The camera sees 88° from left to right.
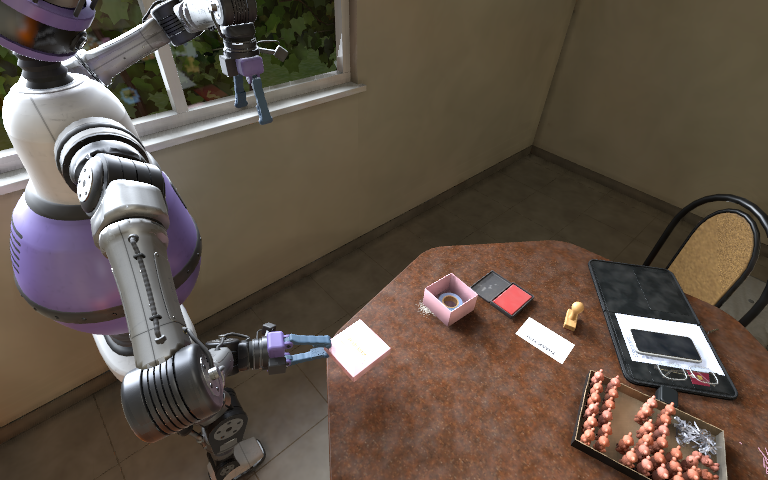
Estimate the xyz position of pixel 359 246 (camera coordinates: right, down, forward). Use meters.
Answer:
(-0.150, 0.040, 2.426)

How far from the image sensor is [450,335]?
101.8 cm

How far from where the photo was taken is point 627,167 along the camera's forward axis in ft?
9.480

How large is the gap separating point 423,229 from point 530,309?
1518 mm

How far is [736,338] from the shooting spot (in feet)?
3.421

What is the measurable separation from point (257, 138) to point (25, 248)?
96.4 cm

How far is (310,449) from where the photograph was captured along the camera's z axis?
153.2 centimetres

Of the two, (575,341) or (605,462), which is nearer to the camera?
(605,462)

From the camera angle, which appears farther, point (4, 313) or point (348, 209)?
point (348, 209)

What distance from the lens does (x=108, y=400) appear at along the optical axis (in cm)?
164.9

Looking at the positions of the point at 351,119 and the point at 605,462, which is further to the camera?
the point at 351,119

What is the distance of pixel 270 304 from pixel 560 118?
258.1 centimetres

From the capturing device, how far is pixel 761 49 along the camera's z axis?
2.132 meters

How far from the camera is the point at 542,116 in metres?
3.211

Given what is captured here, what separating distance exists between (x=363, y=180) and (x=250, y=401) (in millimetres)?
1204

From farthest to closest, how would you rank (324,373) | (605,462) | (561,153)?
1. (561,153)
2. (324,373)
3. (605,462)

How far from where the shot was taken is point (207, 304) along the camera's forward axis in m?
1.857

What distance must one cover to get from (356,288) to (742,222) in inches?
63.06

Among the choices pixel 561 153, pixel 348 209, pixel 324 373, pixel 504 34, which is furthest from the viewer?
pixel 561 153

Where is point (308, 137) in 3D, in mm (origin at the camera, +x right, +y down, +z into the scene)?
(-336, -456, 1760)

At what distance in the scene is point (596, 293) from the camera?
45.15 inches

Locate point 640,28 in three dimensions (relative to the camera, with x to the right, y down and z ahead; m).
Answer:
(1.612, -1.329, 2.488)

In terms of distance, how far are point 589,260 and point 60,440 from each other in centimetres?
204.2
